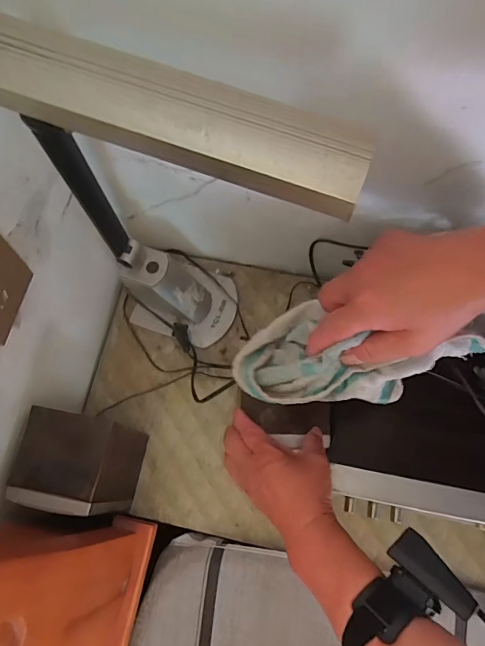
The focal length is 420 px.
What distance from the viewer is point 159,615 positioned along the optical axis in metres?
0.458

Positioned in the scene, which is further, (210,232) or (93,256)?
(210,232)

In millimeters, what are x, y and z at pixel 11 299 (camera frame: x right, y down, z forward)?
(-227, -19, 427)

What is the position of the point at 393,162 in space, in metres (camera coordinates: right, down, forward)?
(0.151, -0.156, 0.445)

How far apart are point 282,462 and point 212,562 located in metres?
0.205

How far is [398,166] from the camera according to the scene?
448 millimetres

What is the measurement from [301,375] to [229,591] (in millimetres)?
316

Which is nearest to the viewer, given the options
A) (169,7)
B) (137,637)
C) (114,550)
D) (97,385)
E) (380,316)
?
(380,316)

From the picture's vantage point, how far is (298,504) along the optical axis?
0.352m

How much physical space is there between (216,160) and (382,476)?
330 millimetres

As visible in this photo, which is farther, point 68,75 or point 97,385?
point 97,385

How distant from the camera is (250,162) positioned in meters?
0.278

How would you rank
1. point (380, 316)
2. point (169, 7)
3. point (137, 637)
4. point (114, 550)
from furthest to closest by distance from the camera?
point (137, 637), point (114, 550), point (169, 7), point (380, 316)

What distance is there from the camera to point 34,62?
294 mm

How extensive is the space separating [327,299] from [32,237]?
1.061 ft

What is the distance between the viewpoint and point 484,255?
0.254 metres

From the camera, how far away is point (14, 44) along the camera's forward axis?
29.9cm

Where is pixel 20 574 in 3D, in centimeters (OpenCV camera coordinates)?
(-15.5, 17.6, 27.7)

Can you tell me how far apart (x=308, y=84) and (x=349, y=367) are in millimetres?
241

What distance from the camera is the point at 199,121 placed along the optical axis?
0.922 feet

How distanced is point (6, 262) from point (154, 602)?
16.06 inches

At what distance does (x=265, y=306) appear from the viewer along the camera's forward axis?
63.8 centimetres

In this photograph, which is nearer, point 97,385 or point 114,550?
point 114,550
